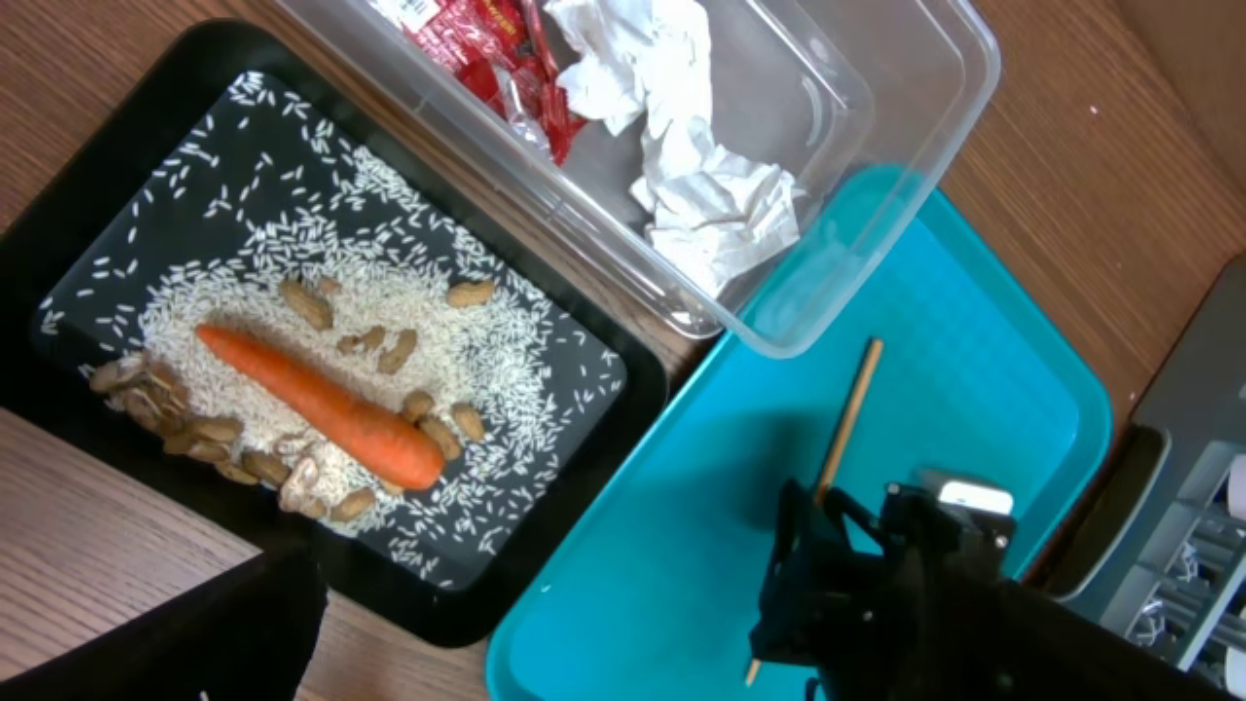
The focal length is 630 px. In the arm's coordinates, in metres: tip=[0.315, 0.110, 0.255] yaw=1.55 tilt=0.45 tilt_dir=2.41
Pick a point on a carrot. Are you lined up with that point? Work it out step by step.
Carrot: pixel (382, 441)
Going straight down, the gripper lands at: (480, 358)
Error right in the picture ≈ -0.049 m
Error up in the picture ≈ -0.036 m
Picture right, in the arm's axes = (cos(yaw), sin(yaw)) = (cos(1.55), sin(1.55)) = (0.021, 1.000)
Picture up, in the arm's axes = (-sin(yaw), cos(yaw)) = (-1.000, 0.021)
Move = error right × picture right + error up × picture up = -0.049 × (0.021, 1.000) + (-0.036) × (-1.000, 0.021) = (0.035, -0.050) m
New position = tip + move = (0.315, 0.110) + (0.035, -0.050) = (0.350, 0.060) m
Distance to move = √(0.035² + (-0.050)²) = 0.061 m
Lined up (within 0.02 m)? 0.061 ≥ 0.02, so no
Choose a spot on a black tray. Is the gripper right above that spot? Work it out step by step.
Black tray: pixel (222, 49)
Going straight down, the gripper lands at: (480, 358)
Error right in the picture ≈ -0.112 m
Error up in the picture ≈ 0.145 m
Picture right, in the arm's axes = (cos(yaw), sin(yaw)) = (cos(1.55), sin(1.55)) = (0.021, 1.000)
Picture up, in the arm's axes = (-sin(yaw), cos(yaw)) = (-1.000, 0.021)
Move = error right × picture right + error up × picture up = -0.112 × (0.021, 1.000) + 0.145 × (-1.000, 0.021) = (-0.147, -0.109) m
New position = tip + move = (0.315, 0.110) + (-0.147, -0.109) = (0.168, 0.001) m
Distance to move = √((-0.147)² + (-0.109)²) = 0.183 m
Lined up (within 0.02 m)? 0.183 ≥ 0.02, so no
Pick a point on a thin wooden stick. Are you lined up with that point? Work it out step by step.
Thin wooden stick: pixel (863, 380)
Going straight down, the gripper lands at: (480, 358)
Error right in the picture ≈ 0.243 m
Error up in the picture ≈ -0.021 m
Picture right, in the arm's axes = (cos(yaw), sin(yaw)) = (cos(1.55), sin(1.55)) = (0.021, 1.000)
Picture up, in the arm's axes = (-sin(yaw), cos(yaw)) = (-1.000, 0.021)
Move = error right × picture right + error up × picture up = 0.243 × (0.021, 1.000) + (-0.021) × (-1.000, 0.021) = (0.026, 0.243) m
New position = tip + move = (0.315, 0.110) + (0.026, 0.243) = (0.341, 0.353) m
Distance to move = √(0.026² + 0.243²) = 0.244 m
Lined up (within 0.02 m)? 0.244 ≥ 0.02, so no
